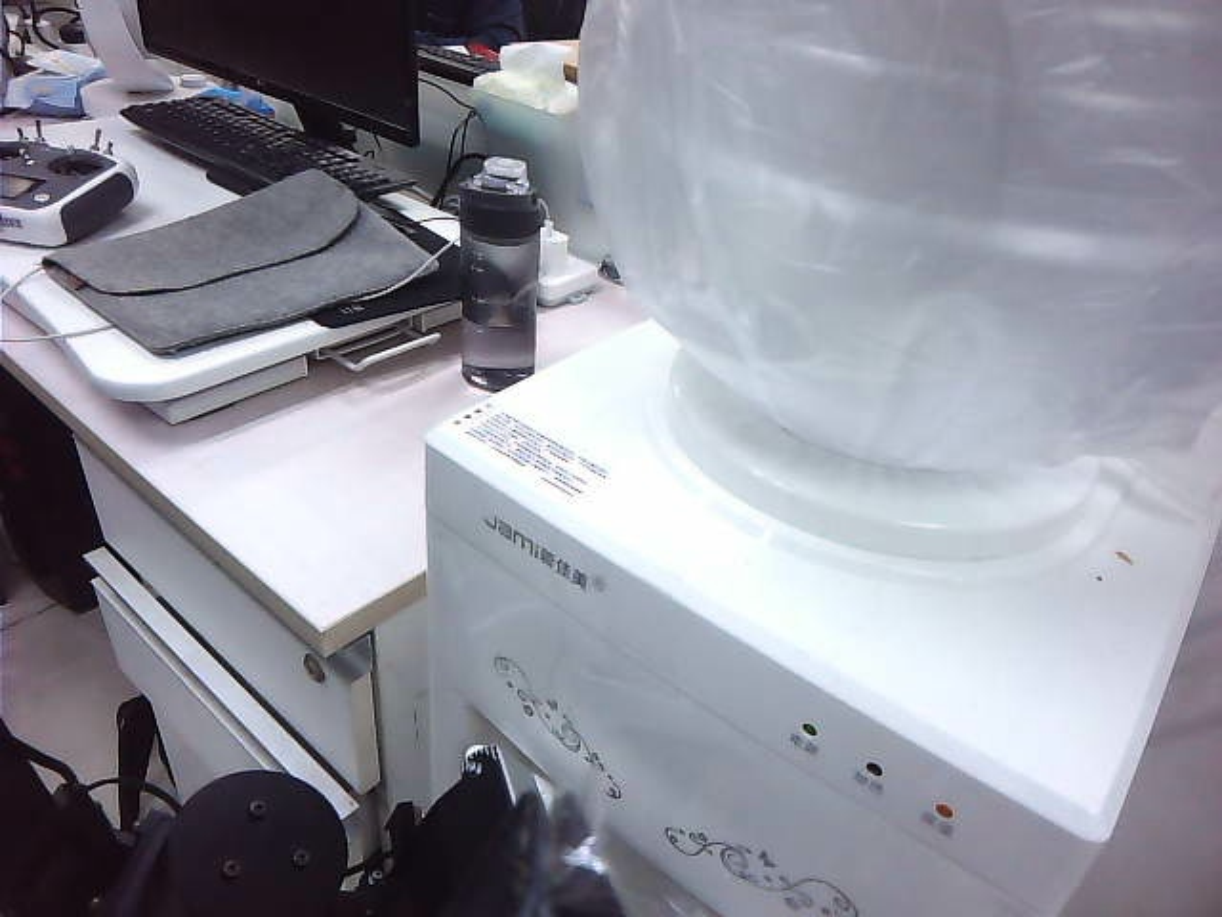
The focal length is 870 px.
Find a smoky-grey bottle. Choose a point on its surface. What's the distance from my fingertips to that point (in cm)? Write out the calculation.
Where the fingertips would meet: at (540, 794), depth ≈ 9.6 cm
Smoky-grey bottle: at (499, 277), depth ≈ 76.4 cm
Ahead = object depth - fingertip depth = 76.4 - 9.6 = 66.8 cm
Right of the fingertips ≈ -9.9 cm
Down from the fingertips ≈ -19.4 cm
Total distance = √(ahead² + right² + down²) = √(66.8² + (-9.9)² + (-19.4)²) = 70.3 cm
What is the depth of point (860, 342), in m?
0.276
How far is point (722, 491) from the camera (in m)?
0.365
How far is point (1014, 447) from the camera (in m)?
0.303
